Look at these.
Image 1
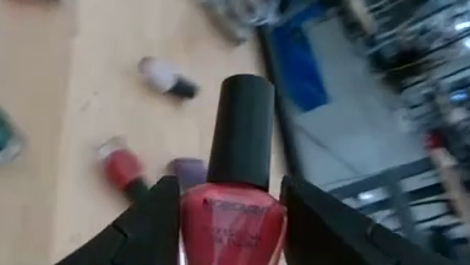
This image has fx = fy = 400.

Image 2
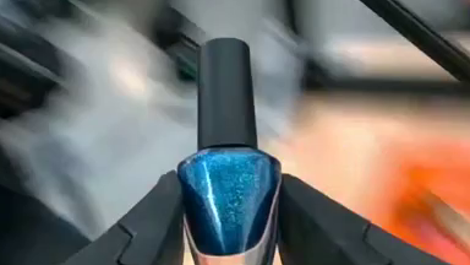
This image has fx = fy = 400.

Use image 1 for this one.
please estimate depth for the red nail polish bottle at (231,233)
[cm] 8.6 cm
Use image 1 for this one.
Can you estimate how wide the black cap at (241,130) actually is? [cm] 1.4 cm
